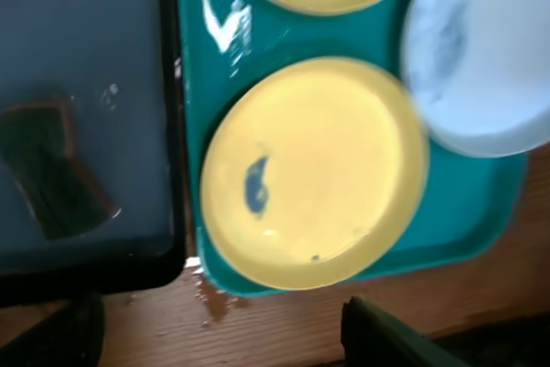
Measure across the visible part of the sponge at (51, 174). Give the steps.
Actual size ≈ 9.4 cm
Edge pixels: (17, 105), (80, 234)
Size in the image = √((80 − 17)² + (234 − 105)²) = 144 px
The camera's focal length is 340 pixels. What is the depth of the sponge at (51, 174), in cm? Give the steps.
Depth = focal length × actual size ÷ size in the image = 340 × 9.4 ÷ 144 = 22.2 cm
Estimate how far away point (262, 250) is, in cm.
29.1
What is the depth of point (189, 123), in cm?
23.6
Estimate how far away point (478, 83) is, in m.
0.28
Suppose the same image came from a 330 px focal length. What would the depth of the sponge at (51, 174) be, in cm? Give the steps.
Depth = focal length × actual size ÷ size in the image = 330 × 9.4 ÷ 144 = 21.5 cm
